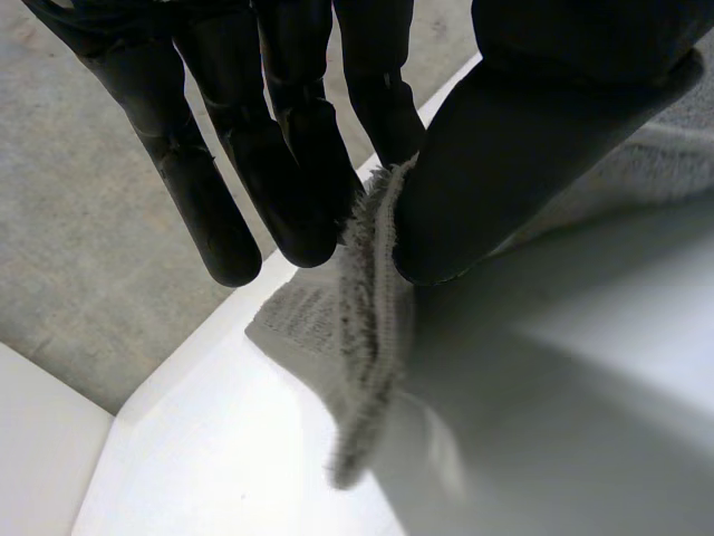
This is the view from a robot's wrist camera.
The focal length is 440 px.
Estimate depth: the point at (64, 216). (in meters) It's about 0.584 meters away.
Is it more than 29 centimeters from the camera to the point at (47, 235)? yes
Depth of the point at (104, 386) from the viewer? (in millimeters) It's about 644 millimeters away.
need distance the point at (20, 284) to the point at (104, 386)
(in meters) Looks like 0.183 meters.
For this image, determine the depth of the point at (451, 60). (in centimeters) 71.3 centimeters from the camera.
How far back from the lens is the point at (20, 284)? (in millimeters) It's roughly 585 millimeters from the lens.
